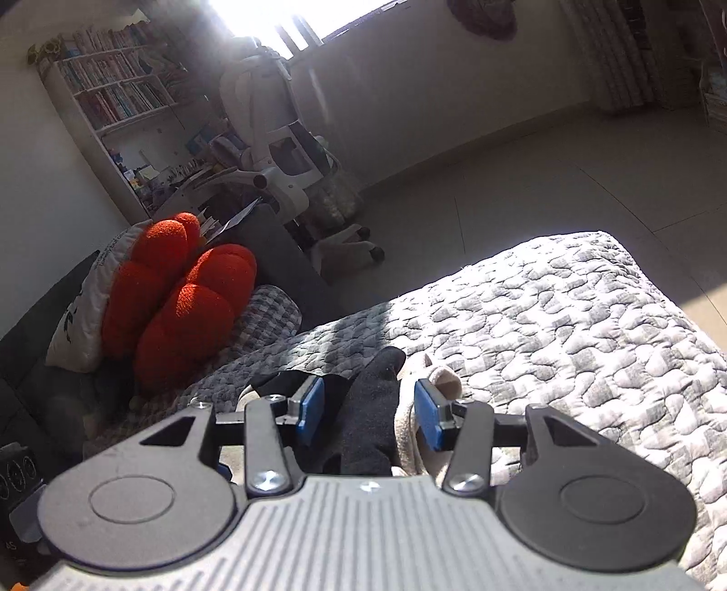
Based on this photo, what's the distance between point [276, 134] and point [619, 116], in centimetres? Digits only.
184.0

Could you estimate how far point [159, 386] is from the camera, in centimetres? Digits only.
53.5

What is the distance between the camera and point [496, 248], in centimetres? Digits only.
108.1

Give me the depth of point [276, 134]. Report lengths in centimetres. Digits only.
112.5

